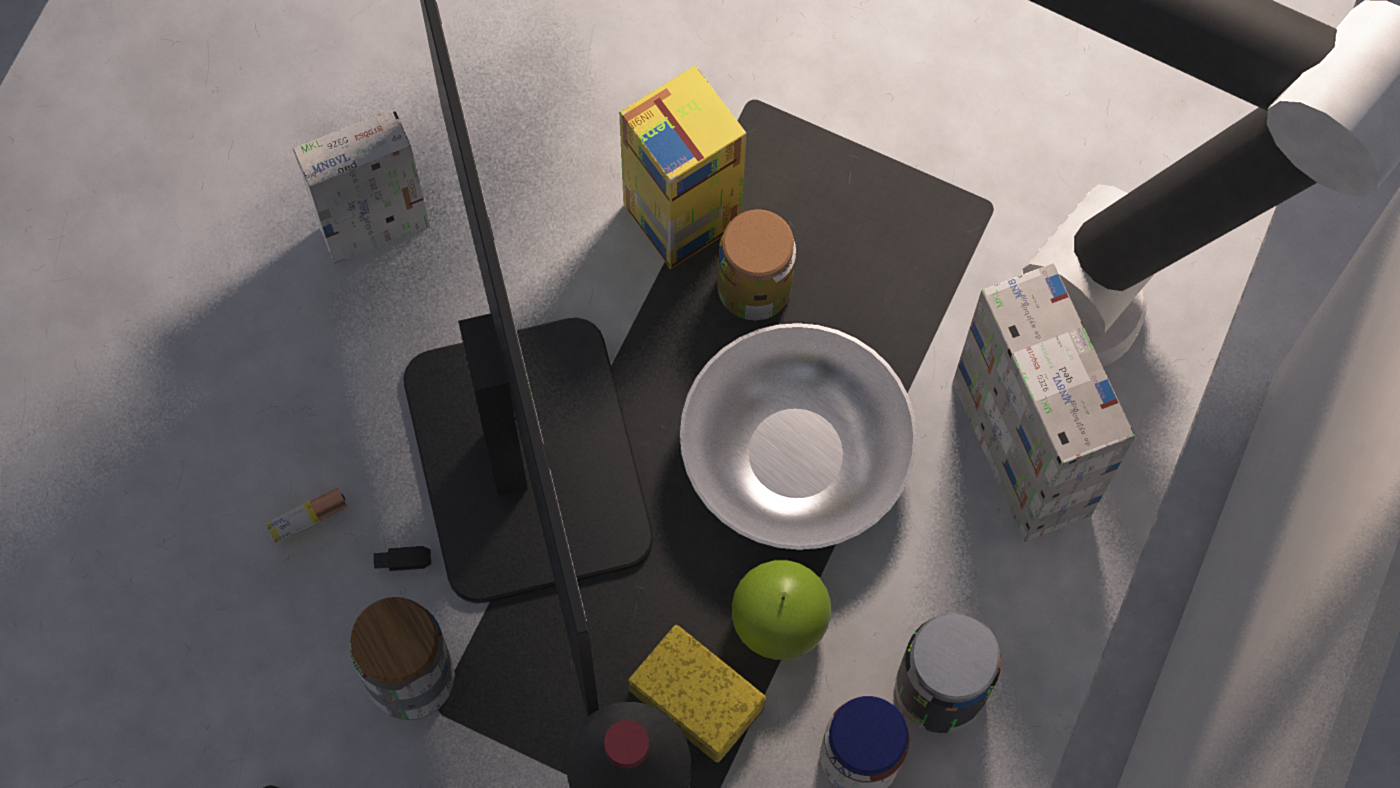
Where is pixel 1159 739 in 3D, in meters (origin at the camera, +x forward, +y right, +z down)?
(2.776, 0.484, 0.364)

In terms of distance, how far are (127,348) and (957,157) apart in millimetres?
719

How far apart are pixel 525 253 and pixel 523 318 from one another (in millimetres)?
58

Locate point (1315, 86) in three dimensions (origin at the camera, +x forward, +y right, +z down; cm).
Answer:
(159.8, 37.3, -18.7)

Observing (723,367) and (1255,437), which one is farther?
(1255,437)

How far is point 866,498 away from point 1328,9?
613 millimetres

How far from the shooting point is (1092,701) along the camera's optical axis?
10.050 ft

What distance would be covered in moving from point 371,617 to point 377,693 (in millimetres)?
69

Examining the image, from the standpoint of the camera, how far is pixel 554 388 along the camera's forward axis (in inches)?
85.60

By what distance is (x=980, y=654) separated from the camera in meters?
1.992

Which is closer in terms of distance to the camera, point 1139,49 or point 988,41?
point 1139,49

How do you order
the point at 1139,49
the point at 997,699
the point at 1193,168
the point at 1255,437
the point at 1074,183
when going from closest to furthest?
the point at 1139,49 → the point at 1193,168 → the point at 997,699 → the point at 1074,183 → the point at 1255,437

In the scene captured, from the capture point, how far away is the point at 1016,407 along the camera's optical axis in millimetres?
2011

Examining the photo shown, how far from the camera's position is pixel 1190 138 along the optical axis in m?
2.263

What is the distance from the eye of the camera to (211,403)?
2.178 meters

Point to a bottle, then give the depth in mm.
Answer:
[628, 750], 1776 mm

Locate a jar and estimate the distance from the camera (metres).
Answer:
(864,744), 1.995 metres

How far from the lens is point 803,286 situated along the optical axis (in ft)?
7.269

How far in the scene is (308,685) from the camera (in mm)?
2104
